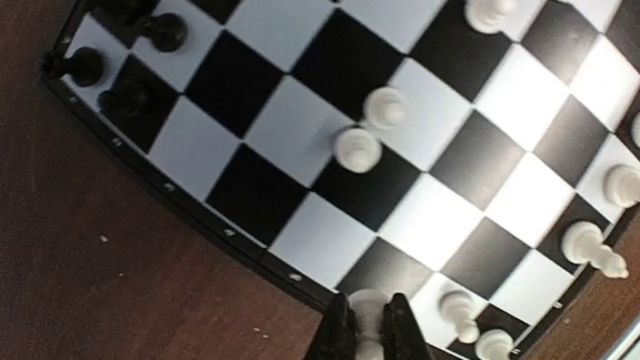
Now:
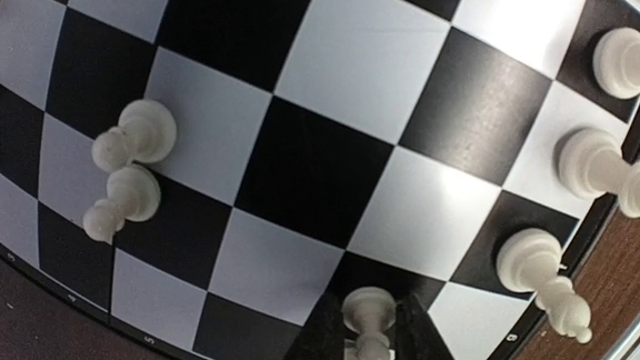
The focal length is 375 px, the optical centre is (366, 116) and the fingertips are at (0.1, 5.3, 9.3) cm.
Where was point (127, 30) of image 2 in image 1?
[384, 37]
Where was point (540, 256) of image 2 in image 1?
[592, 236]
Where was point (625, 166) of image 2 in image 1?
out of view
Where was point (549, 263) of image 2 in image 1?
[597, 240]
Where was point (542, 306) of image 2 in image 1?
[594, 263]
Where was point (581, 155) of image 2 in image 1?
[620, 179]
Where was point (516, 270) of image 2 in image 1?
[575, 244]
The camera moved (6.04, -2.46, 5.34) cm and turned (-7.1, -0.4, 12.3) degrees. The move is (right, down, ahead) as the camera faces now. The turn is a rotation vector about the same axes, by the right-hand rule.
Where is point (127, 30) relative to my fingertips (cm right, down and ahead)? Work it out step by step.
Same point in image 1: (384, 37)
Lens distortion: too large to triangulate
Estimated depth ≈ 7.9 cm
Right of the camera ≈ -6.0 cm
Down from the camera ≈ -2.1 cm
From the fingertips = (right, down, depth) − fingertips = (-6.0, -2.1, 7.9) − (0.1, 5.3, 9.3) = (-6.1, -7.4, -1.4) cm
Is that point where the fingertips would close? no
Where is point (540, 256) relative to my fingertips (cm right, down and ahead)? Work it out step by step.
Same point in image 1: (592, 236)
Lens distortion: large, but it mostly cancels out here
Corrected for the turn = (592, 236) rotated by (7.1, 0.4, -12.3) degrees = (605, 138)
Parallax in y = 138 − 256 = -118 px
Pixels from centre = 138 − 116 = 22 px
Depth = (focal length × move down − pixels from centre × move ahead) ÷ parallax = (375 × (-2.46) − 22 × 5.34) ÷ (-118) = (-922.5 − 117.48) ÷ (-118) = -1039.98 ÷ (-118) = 8.8 cm
Right of the camera ≈ 4.7 cm
Down from the camera ≈ 3.7 cm
From the fingertips = (right, down, depth) − fingertips = (4.7, 3.7, 8.8) − (0.1, 5.3, 9.3) = (4.6, -1.6, -0.5) cm
Is that point where the fingertips would close? maybe
